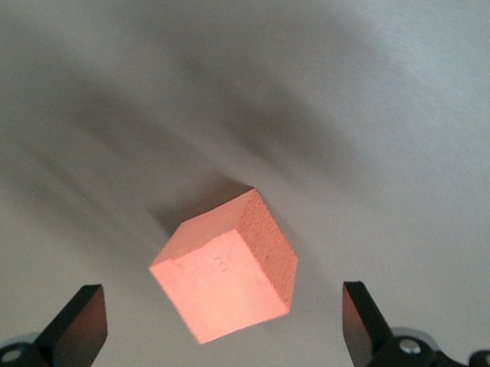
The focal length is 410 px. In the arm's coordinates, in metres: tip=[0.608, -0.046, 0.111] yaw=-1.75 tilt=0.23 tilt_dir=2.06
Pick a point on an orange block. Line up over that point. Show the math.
Orange block: pixel (224, 269)
Spot straight below the gripper: (267, 193)
Gap right in the picture ≈ -0.015 m
Gap up in the picture ≈ -0.021 m
Picture right, in the arm's axes = (cos(yaw), sin(yaw)) = (cos(-1.75), sin(-1.75)) = (-0.178, -0.984)
Picture up, in the arm's axes = (-sin(yaw), cos(yaw)) = (0.984, -0.178)
Move = gap right × picture right + gap up × picture up = -0.015 × (-0.178, -0.984) + (-0.021) × (0.984, -0.178) = (-0.018, 0.018) m
Goal = tip + move = (0.608, -0.046) + (-0.018, 0.018) = (0.590, -0.028) m
Length of the move = √((-0.018)² + 0.018²) = 0.025 m
Already lined up (within 0.02 m)? 0.025 ≥ 0.02, so no
